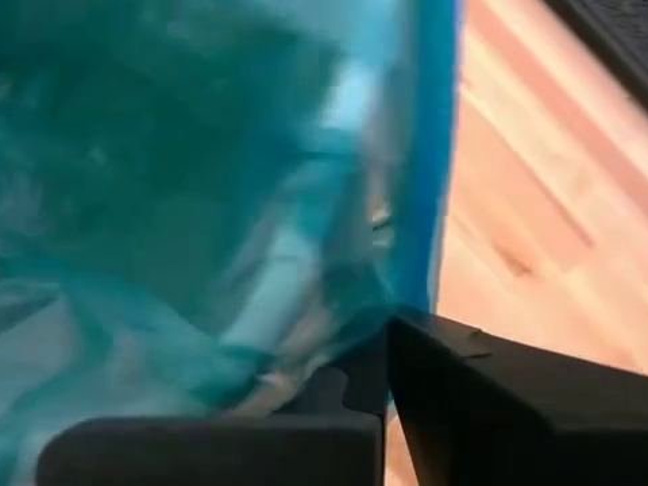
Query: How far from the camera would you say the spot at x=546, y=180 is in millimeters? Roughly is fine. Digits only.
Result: 381
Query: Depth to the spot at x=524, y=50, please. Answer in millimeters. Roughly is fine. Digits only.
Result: 408
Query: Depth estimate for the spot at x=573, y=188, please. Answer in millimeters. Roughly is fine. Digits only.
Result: 381
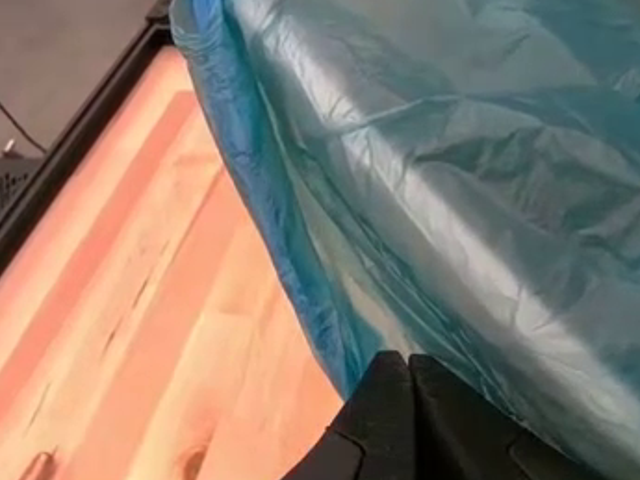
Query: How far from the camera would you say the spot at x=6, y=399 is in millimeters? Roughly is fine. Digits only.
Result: 419
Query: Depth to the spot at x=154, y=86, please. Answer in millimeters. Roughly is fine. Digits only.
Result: 634
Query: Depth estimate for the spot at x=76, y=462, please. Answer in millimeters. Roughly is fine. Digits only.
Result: 378
